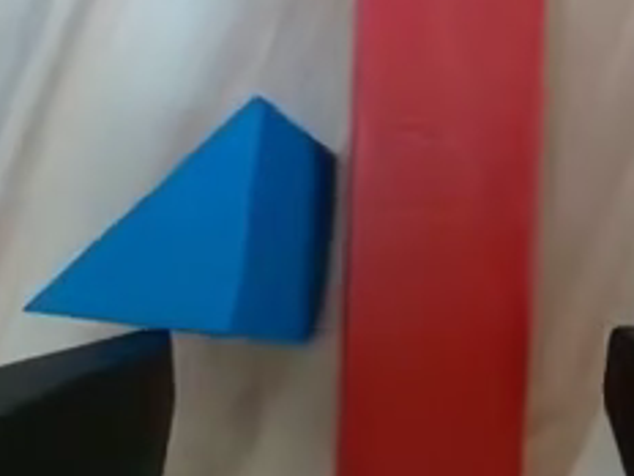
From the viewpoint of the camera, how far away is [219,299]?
109 millimetres

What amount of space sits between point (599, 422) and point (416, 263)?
3.7cm

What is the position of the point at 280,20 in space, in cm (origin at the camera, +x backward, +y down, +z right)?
(-13.2, -3.3, -0.5)

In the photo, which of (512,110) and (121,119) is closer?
(512,110)

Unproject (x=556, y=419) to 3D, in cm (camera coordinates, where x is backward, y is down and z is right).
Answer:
(-12.8, 2.6, 3.4)

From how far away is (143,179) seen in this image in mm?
135

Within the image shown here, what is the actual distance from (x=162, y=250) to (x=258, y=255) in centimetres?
1.2

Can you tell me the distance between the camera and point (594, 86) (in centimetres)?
12.6

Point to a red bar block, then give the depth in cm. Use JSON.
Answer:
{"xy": [444, 236], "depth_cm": 11.6}

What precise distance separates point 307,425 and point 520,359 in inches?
1.37

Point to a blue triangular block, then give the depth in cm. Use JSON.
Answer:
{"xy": [217, 236], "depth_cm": 11.0}

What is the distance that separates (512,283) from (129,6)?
2.79 inches

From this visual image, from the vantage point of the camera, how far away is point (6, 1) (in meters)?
0.138

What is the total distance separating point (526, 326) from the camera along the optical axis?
11.6 centimetres

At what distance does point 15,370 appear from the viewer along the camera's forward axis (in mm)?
87

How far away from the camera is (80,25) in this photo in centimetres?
13.6

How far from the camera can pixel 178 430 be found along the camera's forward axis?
13.6 centimetres

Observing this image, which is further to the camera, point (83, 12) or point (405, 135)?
point (83, 12)

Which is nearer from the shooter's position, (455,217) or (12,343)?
(455,217)
